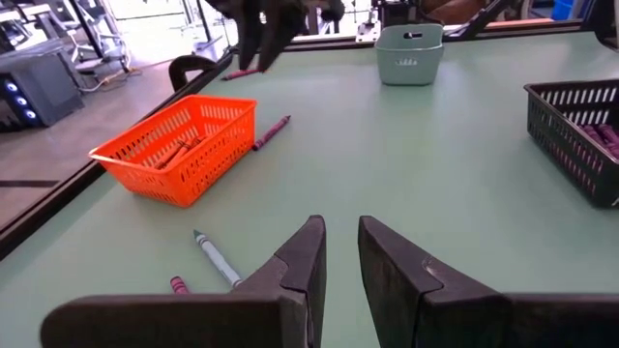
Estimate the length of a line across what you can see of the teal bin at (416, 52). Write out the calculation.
True size: about 10.2 cm
Edges: (377, 54), (442, 54)
Size in pixels = 442 - 377 = 65 px
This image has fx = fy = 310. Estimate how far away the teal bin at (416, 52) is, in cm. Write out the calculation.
Depth = focal length * true size / size in pixels = 310 * 10.2 / 65 = 48.6 cm
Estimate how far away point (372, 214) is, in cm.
30.0
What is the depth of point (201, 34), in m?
3.640
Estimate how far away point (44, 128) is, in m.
2.730
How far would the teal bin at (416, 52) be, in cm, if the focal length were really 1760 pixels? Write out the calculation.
Depth = focal length * true size / size in pixels = 1760 * 10.2 / 65 = 276.2 cm
